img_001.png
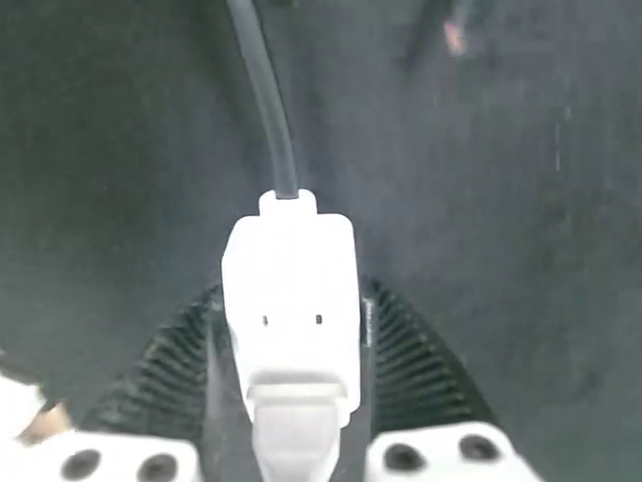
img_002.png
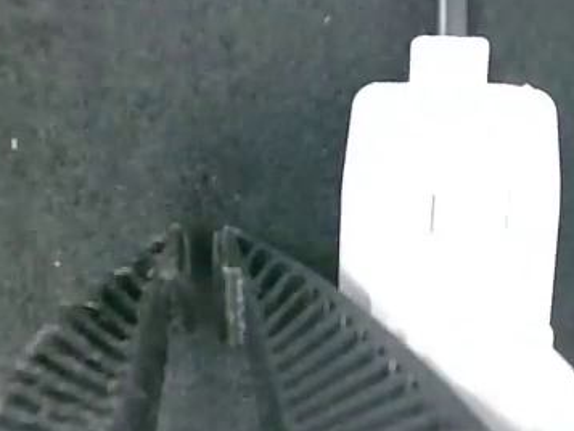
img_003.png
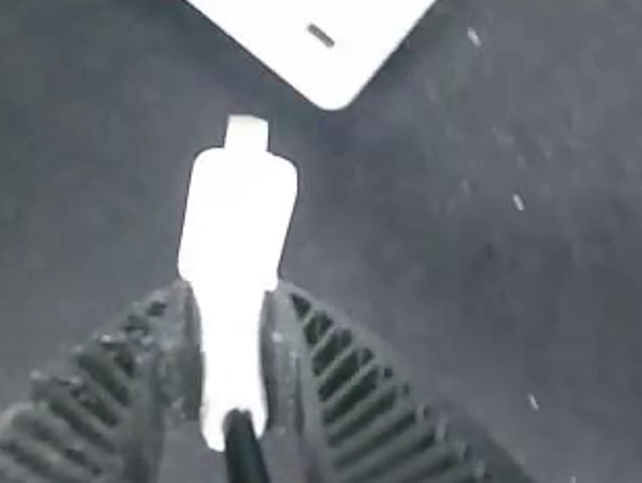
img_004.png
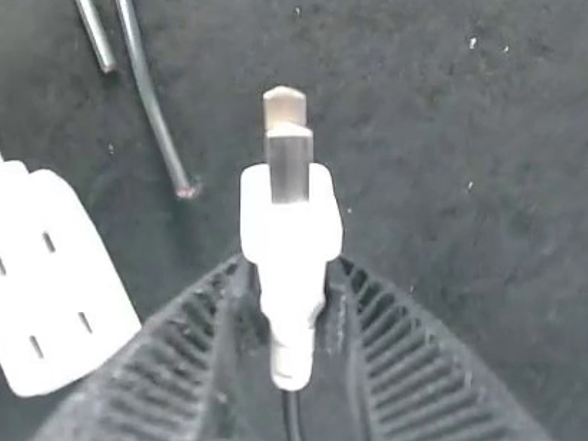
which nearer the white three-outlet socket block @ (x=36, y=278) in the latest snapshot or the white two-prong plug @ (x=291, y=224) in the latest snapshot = the white two-prong plug
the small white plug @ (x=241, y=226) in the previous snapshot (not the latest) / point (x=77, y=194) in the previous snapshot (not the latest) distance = 4.3 cm
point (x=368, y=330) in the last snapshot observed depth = 10.6 cm
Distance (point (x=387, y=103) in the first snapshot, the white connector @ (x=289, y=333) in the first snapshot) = 6.4 cm
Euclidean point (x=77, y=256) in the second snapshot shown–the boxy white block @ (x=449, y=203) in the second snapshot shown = 6.1 cm
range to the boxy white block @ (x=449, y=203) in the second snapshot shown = 10.5 cm
